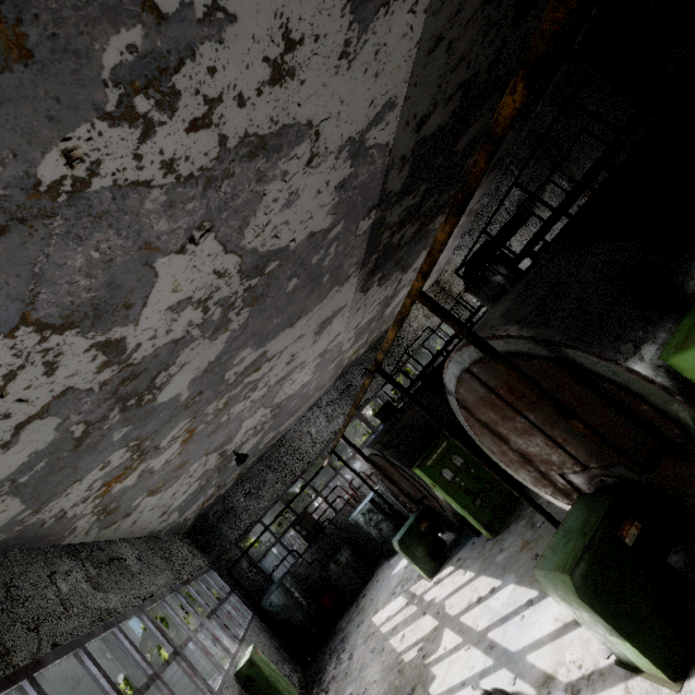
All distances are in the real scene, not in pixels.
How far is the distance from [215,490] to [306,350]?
7.67m

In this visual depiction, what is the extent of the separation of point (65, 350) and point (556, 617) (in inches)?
299

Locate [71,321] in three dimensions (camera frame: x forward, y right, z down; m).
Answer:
(4.16, -2.91, -0.27)

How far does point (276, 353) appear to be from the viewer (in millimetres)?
10044

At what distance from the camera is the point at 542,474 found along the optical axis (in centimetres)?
600

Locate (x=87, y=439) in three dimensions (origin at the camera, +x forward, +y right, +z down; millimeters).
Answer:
(5886, -3914, 1381)

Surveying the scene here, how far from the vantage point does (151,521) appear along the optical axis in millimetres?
11406

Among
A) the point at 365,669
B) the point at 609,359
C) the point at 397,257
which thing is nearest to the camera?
the point at 609,359

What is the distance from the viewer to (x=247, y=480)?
17980 millimetres

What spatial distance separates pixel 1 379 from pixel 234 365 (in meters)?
4.66

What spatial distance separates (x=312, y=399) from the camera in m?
18.7

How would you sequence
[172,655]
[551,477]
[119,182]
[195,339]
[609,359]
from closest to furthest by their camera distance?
[119,182], [609,359], [551,477], [195,339], [172,655]

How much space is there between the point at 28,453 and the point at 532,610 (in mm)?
7879

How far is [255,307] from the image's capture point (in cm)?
741

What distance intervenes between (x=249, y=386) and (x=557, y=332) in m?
7.61

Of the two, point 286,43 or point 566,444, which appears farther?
point 566,444

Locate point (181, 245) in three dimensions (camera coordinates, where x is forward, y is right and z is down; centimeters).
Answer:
(474, -196, -119)

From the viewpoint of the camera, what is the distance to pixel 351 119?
5.81m

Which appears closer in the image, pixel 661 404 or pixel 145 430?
pixel 661 404

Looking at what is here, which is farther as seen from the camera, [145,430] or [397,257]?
[397,257]

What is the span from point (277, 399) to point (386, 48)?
1020 cm

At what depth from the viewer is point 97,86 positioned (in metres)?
2.94

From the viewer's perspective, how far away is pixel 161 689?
6.69m
